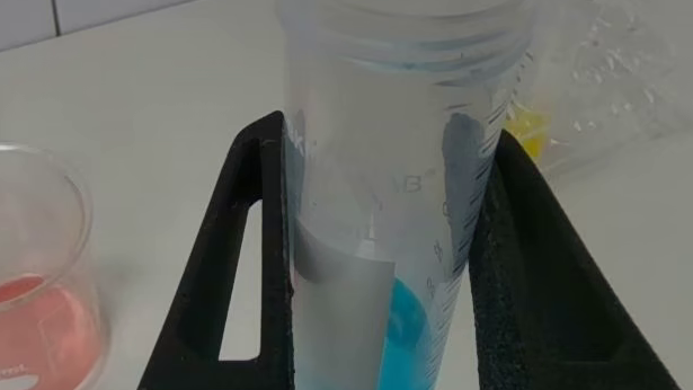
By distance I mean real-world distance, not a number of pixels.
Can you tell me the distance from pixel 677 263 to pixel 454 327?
0.514 feet

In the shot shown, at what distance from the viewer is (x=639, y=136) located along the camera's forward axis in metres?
0.52

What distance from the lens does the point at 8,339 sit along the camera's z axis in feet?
0.92

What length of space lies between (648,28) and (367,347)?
560mm

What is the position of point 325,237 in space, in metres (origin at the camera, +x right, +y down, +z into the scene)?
(-0.003, 0.006, 0.109)

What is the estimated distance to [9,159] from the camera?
295mm

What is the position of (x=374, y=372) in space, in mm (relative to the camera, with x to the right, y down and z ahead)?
(5, 30, 124)

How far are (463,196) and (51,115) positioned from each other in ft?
1.30

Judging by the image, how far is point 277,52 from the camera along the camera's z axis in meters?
0.51

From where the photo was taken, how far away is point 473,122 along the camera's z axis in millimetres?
98

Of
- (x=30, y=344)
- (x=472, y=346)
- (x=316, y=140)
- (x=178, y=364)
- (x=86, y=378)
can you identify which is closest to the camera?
(x=178, y=364)

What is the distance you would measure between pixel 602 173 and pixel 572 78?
88 mm

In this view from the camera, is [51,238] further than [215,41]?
No

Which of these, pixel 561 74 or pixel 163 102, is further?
pixel 561 74

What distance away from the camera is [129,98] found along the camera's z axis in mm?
462

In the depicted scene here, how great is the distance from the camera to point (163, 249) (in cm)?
40.0

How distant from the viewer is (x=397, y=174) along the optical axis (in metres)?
0.10

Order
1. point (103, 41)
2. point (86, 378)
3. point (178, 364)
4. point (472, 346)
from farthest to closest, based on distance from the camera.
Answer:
1. point (103, 41)
2. point (472, 346)
3. point (86, 378)
4. point (178, 364)

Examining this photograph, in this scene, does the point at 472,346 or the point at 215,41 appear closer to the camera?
the point at 472,346

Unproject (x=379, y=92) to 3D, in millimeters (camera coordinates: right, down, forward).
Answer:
(4, -13, 92)

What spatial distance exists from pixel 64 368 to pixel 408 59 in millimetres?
288

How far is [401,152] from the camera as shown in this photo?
97mm

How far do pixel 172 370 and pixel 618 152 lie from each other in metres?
0.48
